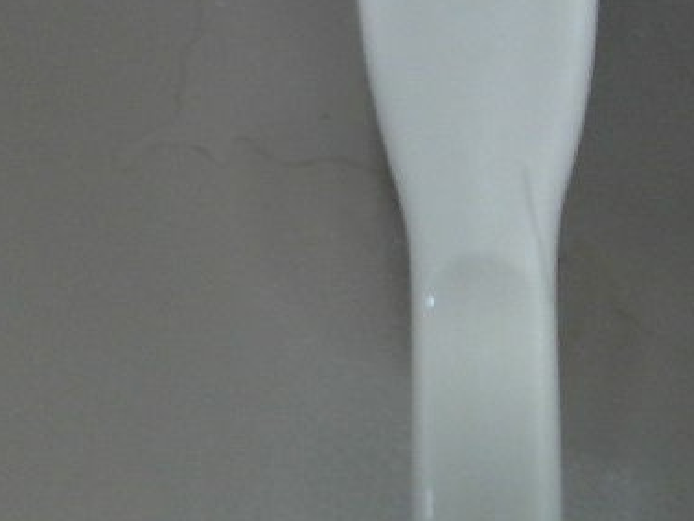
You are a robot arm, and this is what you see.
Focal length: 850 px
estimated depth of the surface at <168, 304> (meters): 0.226
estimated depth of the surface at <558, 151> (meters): 0.119
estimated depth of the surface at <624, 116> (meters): 0.183
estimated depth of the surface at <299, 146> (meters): 0.204
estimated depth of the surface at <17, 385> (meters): 0.246
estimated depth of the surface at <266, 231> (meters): 0.213
